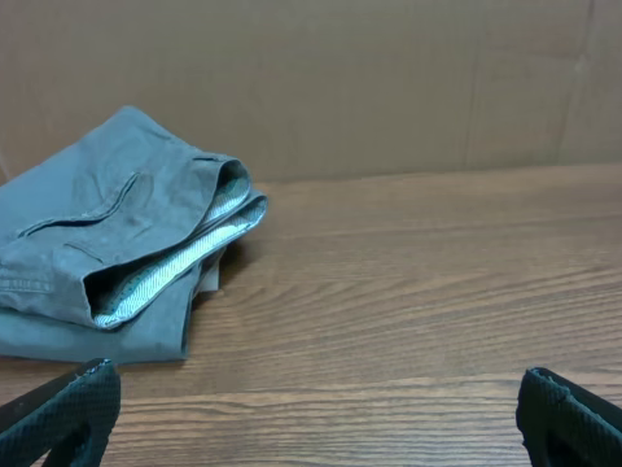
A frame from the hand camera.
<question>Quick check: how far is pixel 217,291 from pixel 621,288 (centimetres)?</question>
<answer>Around 37.1 centimetres.</answer>
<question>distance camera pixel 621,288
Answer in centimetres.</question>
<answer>Around 36.8 centimetres.</answer>
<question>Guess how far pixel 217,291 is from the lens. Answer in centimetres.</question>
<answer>Around 40.6 centimetres.</answer>
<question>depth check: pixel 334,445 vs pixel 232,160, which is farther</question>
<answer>Pixel 232,160.</answer>
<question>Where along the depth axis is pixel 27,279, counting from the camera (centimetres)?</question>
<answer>Around 30.1 centimetres.</answer>
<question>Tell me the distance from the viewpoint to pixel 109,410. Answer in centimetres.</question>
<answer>Around 9.3 centimetres.</answer>
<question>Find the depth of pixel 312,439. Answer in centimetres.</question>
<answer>Around 26.6 centimetres.</answer>
